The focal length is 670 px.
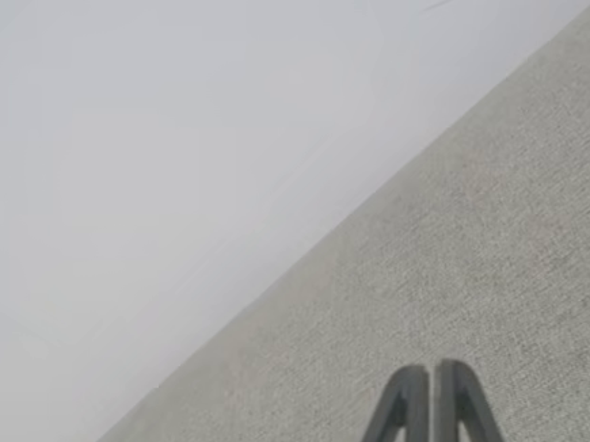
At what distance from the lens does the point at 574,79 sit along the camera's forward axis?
303 millimetres

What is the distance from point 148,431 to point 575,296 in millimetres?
325

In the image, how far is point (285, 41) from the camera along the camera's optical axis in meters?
0.497

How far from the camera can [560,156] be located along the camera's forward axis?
0.266m

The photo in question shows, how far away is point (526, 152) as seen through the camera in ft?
0.951

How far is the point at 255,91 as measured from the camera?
511 millimetres

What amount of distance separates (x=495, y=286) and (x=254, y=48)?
0.312m

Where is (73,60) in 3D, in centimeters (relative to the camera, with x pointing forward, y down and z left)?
(50.0, -10.9, 14.8)

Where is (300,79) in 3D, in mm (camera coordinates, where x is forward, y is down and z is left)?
(509, -103, -6)

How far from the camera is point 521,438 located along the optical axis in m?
0.193

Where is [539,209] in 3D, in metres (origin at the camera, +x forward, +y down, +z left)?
(0.253, -0.005, -0.096)

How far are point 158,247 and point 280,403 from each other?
0.877 feet

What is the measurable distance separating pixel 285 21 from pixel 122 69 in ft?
0.387

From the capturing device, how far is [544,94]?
12.49 inches

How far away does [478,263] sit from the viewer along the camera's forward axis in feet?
0.863

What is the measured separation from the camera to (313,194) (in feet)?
1.776

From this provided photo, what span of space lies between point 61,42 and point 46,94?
0.039 metres
